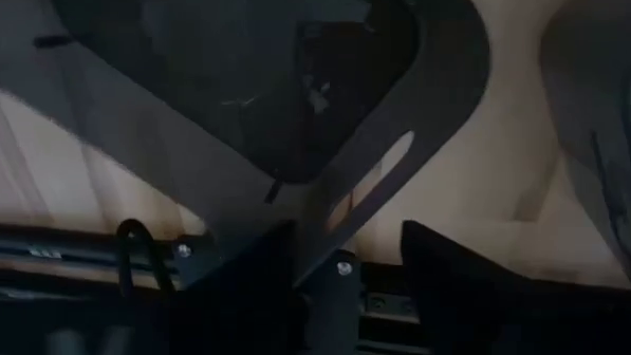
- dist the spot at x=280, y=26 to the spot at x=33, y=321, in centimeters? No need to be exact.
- It comes to 16 cm.
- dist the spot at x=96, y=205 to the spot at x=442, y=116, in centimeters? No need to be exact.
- It comes to 23 cm.
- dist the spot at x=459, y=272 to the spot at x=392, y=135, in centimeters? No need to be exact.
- It comes to 12 cm.
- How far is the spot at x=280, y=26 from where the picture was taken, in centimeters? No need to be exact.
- 16 cm, roughly.
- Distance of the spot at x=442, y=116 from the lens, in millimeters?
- Approximately 172 mm.
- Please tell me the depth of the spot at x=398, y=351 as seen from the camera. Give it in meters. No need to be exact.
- 0.23 m.
